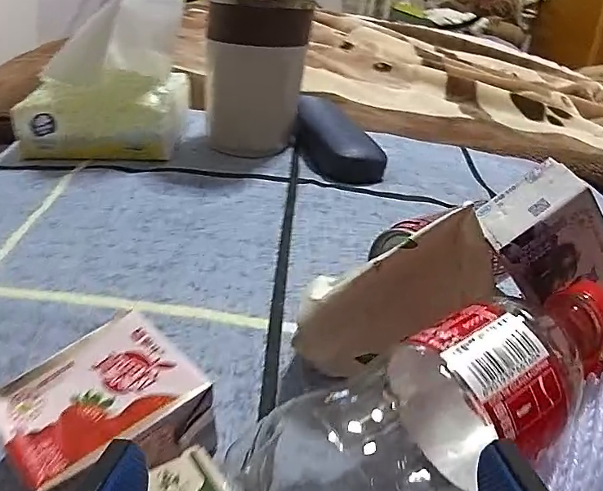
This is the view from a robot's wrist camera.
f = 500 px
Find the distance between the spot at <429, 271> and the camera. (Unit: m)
0.206 metres

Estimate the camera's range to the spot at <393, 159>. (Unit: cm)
43.8 centimetres

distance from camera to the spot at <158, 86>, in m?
0.382 metres

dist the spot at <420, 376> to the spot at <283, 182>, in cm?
24.8 centimetres

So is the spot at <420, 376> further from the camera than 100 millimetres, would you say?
yes

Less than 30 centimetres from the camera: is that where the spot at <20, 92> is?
no

